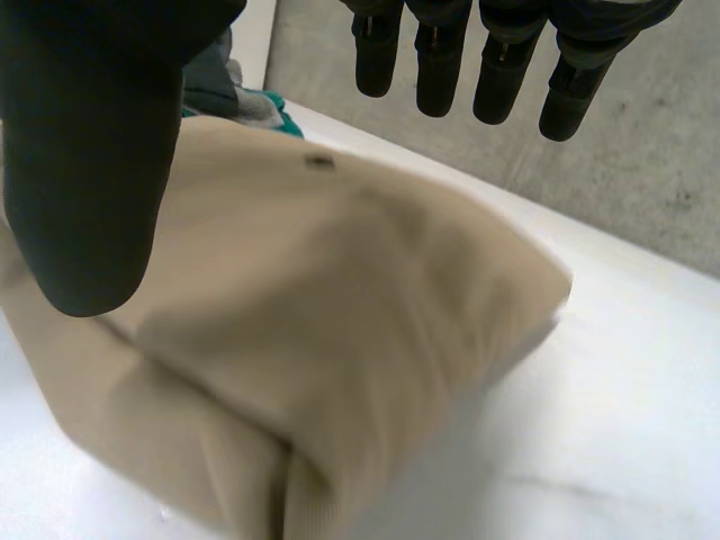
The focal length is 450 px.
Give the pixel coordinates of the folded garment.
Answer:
[339, 339]

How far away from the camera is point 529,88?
1.907 ft
